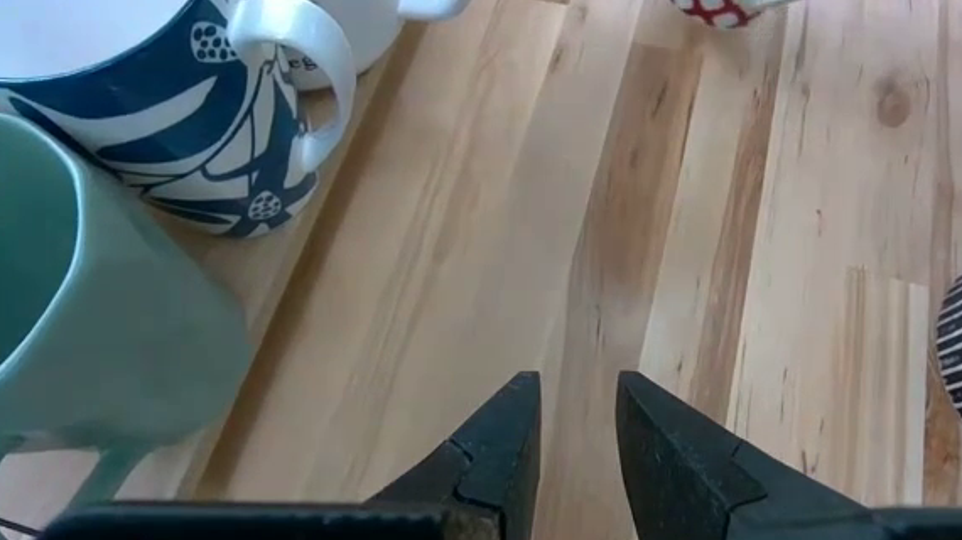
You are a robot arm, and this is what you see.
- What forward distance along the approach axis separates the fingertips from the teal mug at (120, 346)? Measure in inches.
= 1.5
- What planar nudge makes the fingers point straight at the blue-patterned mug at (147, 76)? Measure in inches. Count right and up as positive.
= -4.5, 2.5
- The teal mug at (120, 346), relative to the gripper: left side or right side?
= left
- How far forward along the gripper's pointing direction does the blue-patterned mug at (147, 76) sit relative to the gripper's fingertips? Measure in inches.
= 2.4
